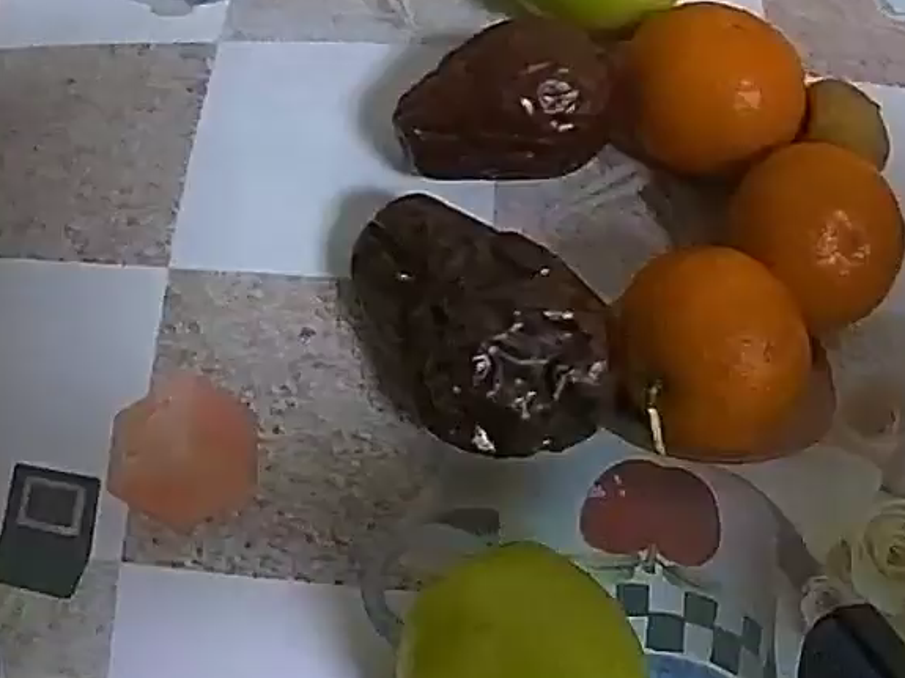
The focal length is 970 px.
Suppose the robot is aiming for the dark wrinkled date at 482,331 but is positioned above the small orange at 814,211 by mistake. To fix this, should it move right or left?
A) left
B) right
A)
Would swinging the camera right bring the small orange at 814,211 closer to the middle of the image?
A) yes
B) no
A)
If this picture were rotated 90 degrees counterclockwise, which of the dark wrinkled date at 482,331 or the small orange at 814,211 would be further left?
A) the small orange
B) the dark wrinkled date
A)
